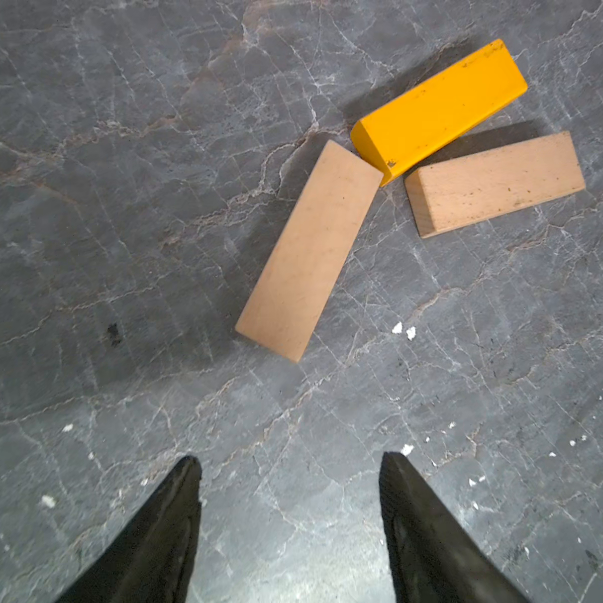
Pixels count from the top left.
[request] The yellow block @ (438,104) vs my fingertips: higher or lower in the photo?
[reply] Higher
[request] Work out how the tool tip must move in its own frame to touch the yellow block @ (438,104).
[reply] Right: 2.7 inches, up: 3.5 inches, forward: 4.6 inches
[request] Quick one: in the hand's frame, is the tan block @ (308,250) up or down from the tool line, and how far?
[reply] Up: 1.5 inches
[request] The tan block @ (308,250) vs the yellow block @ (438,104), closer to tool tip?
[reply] The tan block
